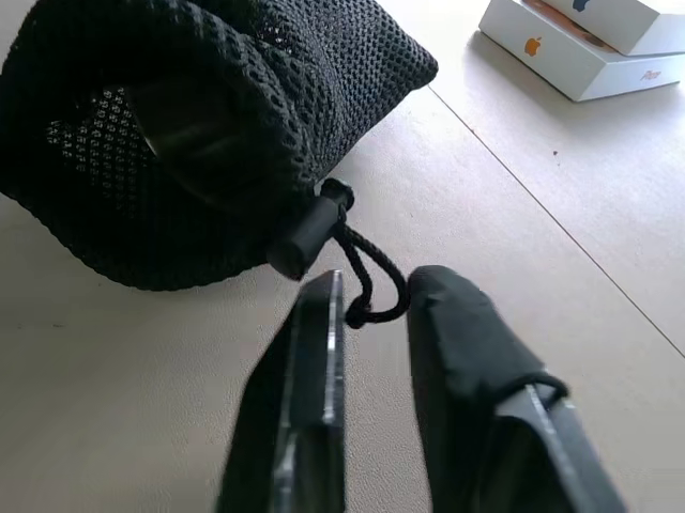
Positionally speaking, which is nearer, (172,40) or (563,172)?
(172,40)

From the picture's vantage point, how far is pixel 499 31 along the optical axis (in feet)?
1.002

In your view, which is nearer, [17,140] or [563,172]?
[17,140]

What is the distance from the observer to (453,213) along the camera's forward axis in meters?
0.181

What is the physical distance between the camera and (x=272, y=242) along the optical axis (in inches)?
3.52

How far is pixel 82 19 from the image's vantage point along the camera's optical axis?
93 mm

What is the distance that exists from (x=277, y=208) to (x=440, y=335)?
4.6cm

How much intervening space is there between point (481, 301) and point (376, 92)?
127 millimetres

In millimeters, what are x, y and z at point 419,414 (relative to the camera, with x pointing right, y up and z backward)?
(15, -27, -74)

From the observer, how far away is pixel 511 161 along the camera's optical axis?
0.219 m

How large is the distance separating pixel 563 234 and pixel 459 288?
14.2cm

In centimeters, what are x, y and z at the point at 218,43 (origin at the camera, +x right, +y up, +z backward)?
(-2.5, 4.6, -8.9)

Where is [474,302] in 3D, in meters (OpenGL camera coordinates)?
(0.023, -0.007, -0.072)

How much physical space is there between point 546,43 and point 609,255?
17.4 centimetres

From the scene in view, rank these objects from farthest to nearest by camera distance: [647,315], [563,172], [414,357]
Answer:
[563,172] > [647,315] > [414,357]

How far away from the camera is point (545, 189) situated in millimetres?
211

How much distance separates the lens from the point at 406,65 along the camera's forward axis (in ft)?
0.599

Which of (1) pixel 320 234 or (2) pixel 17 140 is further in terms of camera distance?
(2) pixel 17 140

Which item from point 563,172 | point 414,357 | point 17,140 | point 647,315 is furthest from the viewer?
point 563,172

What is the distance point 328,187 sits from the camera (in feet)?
0.327

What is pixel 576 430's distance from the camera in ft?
0.194

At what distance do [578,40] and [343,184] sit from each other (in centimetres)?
26.0
